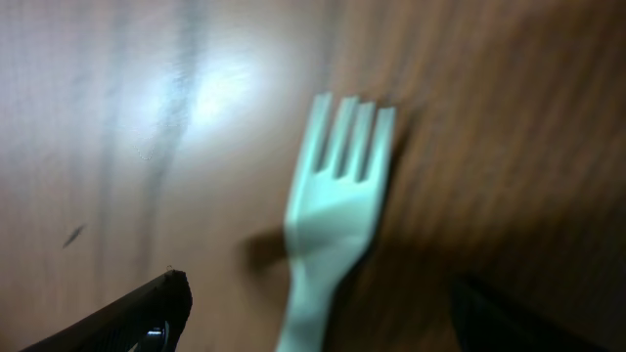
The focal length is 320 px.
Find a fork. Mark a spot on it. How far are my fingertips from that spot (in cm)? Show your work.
Where the fingertips would meet: pixel (312, 288), depth ≈ 9.5 cm
Fork: pixel (339, 177), depth ≈ 9.3 cm
Ahead = object depth − fingertip depth = 9.3 − 9.5 = -0.2 cm
Right of the fingertips ≈ 0.8 cm
Down from the fingertips ≈ -3.3 cm
Straight-line distance = √(ahead² + right² + down²) = √((-0.2)² + 0.8² + (-3.3)²) = 3.4 cm
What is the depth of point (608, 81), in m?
0.076
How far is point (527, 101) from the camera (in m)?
0.081
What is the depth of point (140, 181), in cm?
11.1
